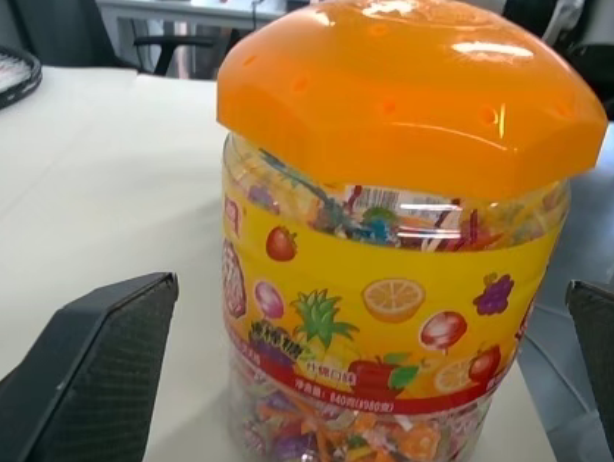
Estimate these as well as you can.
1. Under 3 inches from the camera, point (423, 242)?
nope
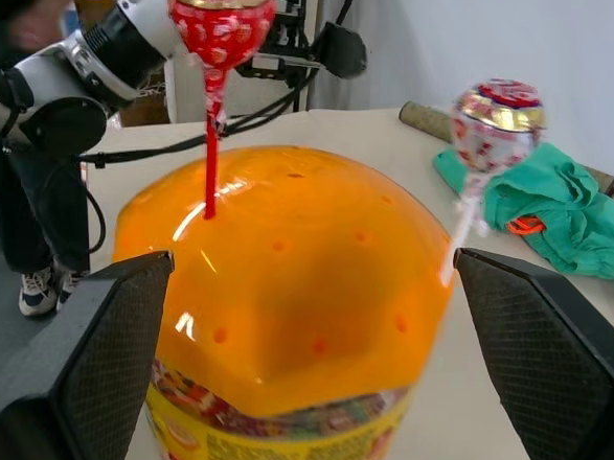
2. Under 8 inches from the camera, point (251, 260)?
yep
